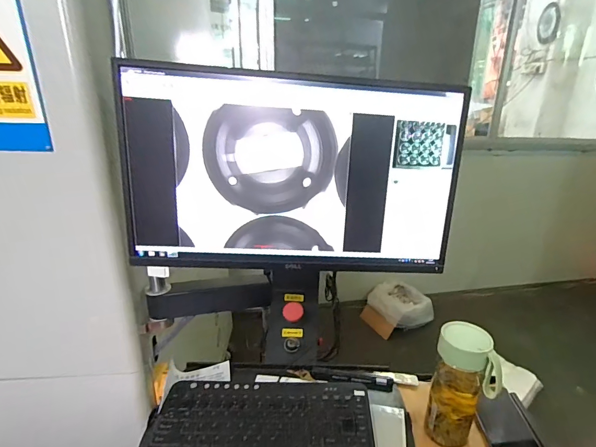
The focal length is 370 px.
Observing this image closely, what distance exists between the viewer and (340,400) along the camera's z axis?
1.885ft

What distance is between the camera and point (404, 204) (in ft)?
2.044

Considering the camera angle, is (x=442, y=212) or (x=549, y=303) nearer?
(x=442, y=212)

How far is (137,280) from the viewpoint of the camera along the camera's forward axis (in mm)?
798

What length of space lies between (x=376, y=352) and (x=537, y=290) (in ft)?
3.212

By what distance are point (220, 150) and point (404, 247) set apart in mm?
354

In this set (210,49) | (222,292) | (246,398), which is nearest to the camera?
(246,398)

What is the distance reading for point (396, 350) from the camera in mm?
1995

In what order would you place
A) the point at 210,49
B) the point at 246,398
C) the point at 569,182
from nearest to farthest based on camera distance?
the point at 246,398 → the point at 210,49 → the point at 569,182

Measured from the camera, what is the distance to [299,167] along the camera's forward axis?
611mm

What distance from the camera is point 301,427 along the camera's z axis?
21.14 inches

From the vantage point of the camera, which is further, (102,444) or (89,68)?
(102,444)

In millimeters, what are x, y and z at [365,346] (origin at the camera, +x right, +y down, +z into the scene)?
(376, 676, 1991)

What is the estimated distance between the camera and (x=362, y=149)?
599mm

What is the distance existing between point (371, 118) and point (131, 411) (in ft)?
4.198

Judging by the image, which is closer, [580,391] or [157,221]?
[157,221]

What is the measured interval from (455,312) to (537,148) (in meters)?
1.039

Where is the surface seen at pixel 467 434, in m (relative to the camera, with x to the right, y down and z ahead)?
(0.256, 0.318, 0.528)

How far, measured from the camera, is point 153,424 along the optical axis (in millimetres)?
564

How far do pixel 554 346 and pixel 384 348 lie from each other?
0.874 metres

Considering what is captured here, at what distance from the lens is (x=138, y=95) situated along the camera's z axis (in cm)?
58.2

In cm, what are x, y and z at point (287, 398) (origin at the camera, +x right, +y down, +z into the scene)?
(-1.4, 28.0, 59.3)

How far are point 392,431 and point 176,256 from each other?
44.9 centimetres
